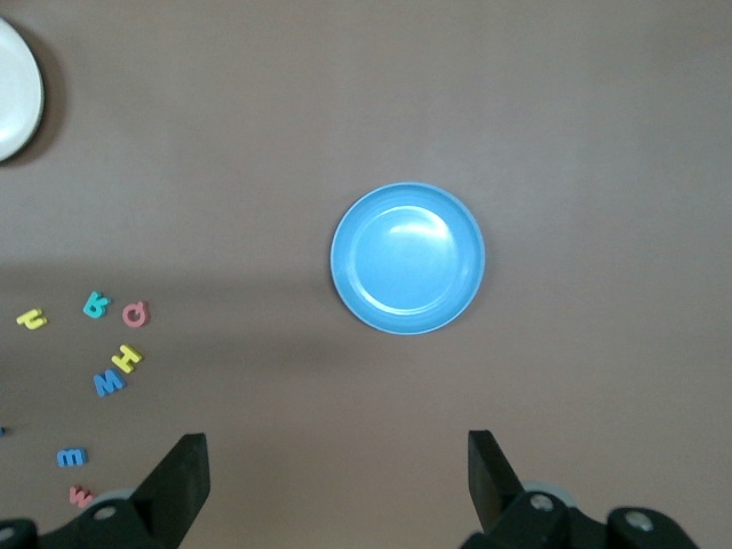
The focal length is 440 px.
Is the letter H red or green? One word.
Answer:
Yellow
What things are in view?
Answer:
There are two plates, several colourful letters and the black gripper fingers on a greyish-brown surface.
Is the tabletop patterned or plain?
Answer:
The tabletop is a mostly plain greyish-brown, with soft shadows across it.
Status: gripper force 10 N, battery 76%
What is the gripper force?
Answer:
10 N
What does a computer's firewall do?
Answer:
Filters network traffic
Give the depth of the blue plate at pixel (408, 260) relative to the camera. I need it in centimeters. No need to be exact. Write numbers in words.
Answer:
fifty-nine centimetres
